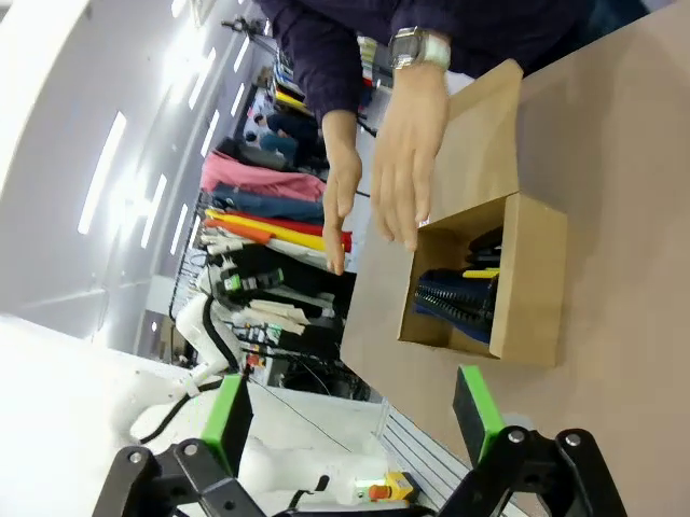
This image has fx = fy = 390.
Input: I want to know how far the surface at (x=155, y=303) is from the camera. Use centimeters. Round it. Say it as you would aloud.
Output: six hundred eight centimetres
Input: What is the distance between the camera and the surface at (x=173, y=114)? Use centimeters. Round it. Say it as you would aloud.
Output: four hundred fifty-six centimetres
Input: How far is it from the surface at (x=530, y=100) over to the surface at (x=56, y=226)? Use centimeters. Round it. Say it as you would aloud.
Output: three hundred five centimetres
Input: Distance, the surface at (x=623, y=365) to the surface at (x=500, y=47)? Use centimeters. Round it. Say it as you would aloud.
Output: fifty-three centimetres
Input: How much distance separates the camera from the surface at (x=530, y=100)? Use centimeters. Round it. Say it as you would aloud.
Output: fifty-two centimetres
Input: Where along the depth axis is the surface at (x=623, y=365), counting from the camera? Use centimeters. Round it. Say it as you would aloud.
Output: thirty centimetres
